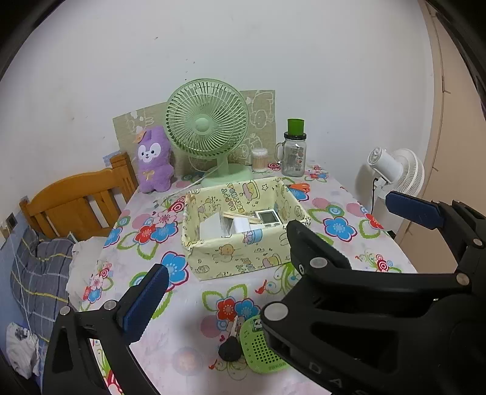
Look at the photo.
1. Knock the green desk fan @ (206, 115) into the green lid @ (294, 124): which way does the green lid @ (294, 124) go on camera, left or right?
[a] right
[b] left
[a]
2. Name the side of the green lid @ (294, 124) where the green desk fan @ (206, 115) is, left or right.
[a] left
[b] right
[a]
